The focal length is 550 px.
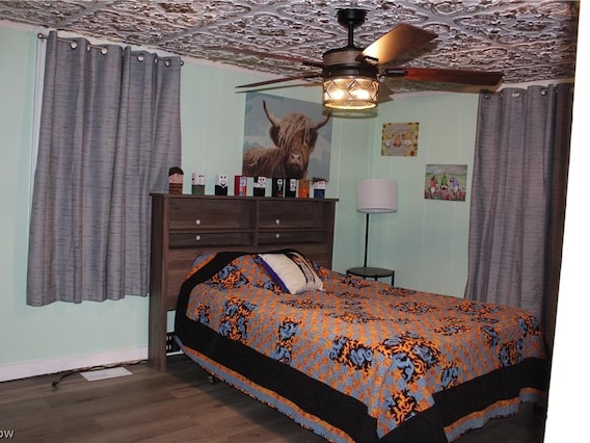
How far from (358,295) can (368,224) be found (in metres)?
1.74

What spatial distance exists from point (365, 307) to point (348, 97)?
137cm

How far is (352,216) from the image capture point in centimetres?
556

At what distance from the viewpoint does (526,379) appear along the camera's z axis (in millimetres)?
3223

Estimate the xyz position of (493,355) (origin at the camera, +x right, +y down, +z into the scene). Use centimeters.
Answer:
(107, 72, 299)

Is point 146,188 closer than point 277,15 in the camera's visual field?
No

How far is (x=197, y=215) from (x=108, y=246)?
2.35 feet

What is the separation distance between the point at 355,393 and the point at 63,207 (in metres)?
2.34

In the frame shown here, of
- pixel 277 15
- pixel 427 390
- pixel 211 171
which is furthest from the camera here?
pixel 211 171

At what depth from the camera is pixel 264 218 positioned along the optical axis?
4.66 meters

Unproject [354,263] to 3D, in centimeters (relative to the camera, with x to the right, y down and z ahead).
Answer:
(61, 43, 563)

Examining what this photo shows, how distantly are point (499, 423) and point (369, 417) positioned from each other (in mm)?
1292

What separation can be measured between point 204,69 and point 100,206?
1.39m

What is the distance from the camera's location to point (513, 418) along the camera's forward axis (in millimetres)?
3448

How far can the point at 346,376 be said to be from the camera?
265 cm

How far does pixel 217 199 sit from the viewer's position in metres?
4.34

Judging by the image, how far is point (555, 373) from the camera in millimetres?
609

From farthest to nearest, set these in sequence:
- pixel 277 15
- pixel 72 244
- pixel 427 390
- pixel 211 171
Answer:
pixel 211 171, pixel 72 244, pixel 277 15, pixel 427 390

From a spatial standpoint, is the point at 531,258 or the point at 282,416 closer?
the point at 282,416

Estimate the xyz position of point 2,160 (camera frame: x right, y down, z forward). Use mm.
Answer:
(-1893, -393, 3545)

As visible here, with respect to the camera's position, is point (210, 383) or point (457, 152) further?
point (457, 152)

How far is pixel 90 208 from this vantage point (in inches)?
151

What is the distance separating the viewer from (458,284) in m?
5.01
